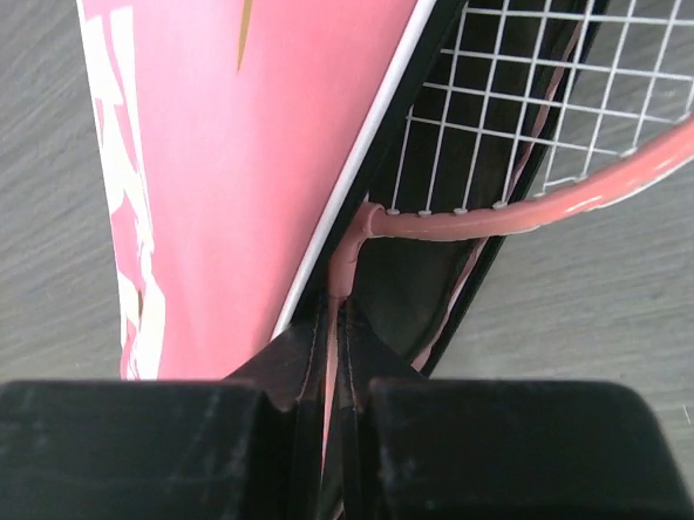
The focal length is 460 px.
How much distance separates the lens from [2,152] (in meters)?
0.27

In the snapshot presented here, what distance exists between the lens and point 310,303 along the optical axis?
5.04 inches

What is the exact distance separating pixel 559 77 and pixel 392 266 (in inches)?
3.54

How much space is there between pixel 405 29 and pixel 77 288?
271 mm

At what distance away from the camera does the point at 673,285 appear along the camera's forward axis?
0.16m

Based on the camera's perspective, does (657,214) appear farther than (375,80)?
Yes

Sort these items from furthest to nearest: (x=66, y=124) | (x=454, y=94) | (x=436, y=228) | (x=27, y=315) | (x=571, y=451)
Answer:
1. (x=27, y=315)
2. (x=66, y=124)
3. (x=454, y=94)
4. (x=436, y=228)
5. (x=571, y=451)

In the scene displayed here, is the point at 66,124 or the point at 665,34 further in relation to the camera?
the point at 66,124

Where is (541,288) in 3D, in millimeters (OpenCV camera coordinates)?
(73, 11, 174)

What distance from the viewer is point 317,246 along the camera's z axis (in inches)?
4.54

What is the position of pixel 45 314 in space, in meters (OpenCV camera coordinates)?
(-0.205, 0.037, 0.306)

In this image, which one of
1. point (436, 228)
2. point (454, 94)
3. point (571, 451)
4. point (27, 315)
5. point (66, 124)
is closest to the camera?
point (571, 451)

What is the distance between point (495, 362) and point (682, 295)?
0.230 ft

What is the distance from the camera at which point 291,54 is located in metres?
0.10

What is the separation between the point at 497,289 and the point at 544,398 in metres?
0.15

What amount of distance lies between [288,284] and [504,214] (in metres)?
0.07

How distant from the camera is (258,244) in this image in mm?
123

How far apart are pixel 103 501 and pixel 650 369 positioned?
0.19 meters

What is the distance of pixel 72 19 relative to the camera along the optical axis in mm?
221

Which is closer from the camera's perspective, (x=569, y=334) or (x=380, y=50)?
(x=380, y=50)

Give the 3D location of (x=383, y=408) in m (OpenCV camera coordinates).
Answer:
(0.003, 0.013, 0.041)

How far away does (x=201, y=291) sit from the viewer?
150mm

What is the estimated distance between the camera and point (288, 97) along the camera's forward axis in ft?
0.35
